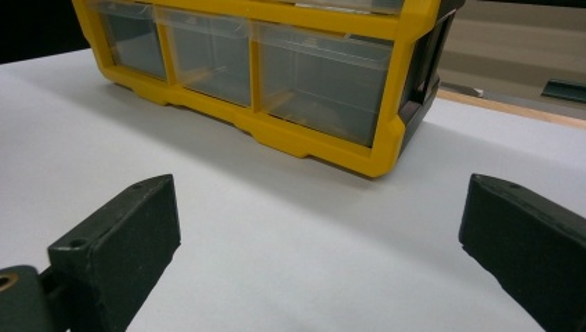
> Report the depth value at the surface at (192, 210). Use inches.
8.2
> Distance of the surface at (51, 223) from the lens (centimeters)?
19.6
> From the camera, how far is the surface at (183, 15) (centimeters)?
26.8
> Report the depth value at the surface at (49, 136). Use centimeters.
28.7
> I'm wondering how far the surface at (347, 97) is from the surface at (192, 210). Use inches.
5.6
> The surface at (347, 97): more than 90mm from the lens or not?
yep
